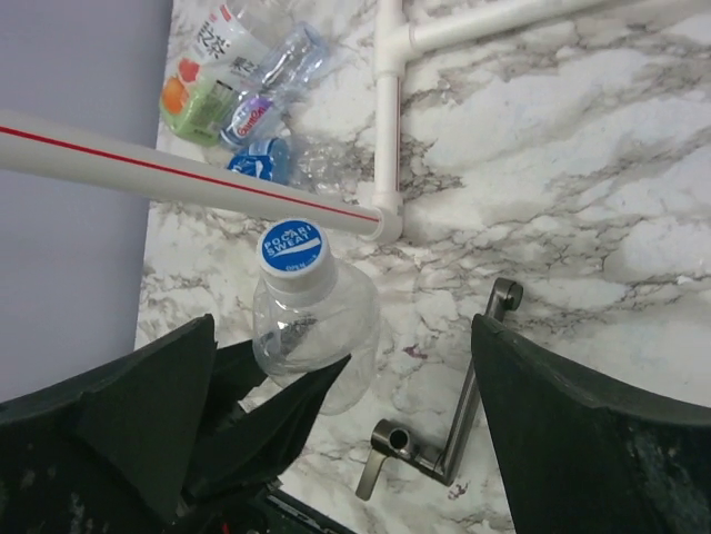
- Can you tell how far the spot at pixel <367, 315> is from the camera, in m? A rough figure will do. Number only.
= 0.23
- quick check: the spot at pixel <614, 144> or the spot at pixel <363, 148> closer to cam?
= spot at pixel <614, 144>
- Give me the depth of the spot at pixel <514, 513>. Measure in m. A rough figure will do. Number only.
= 0.11
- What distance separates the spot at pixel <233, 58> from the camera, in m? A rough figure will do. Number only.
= 0.52
